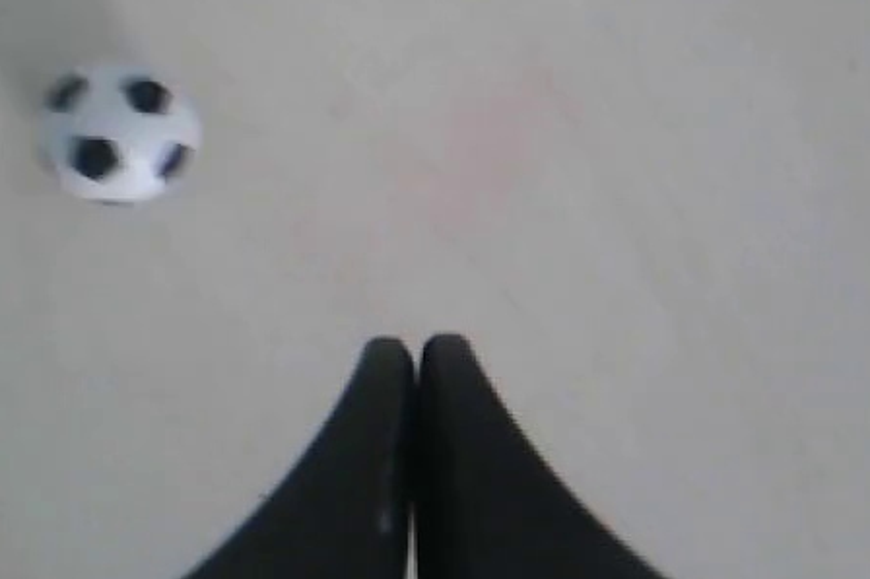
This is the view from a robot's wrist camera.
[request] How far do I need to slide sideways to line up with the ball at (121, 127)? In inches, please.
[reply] 2.6 inches left
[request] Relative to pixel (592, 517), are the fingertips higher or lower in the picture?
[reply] higher
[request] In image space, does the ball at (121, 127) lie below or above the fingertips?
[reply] above
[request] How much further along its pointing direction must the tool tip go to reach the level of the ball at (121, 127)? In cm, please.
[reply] 10.0 centimeters
